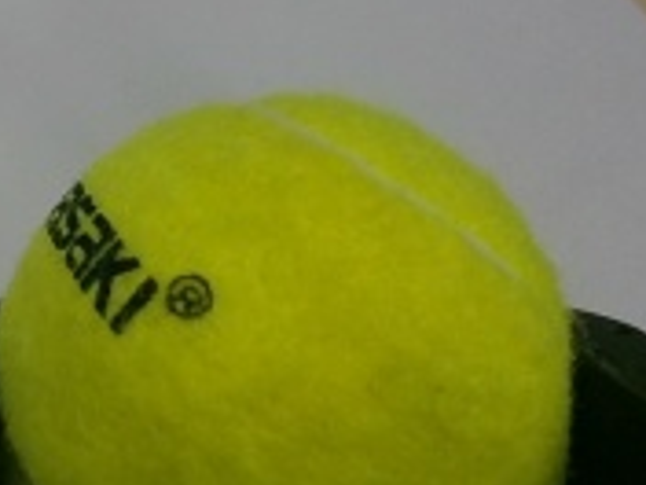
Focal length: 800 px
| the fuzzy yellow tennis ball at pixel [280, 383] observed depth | 7cm |
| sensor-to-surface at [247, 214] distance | 7cm |
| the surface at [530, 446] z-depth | 7cm |
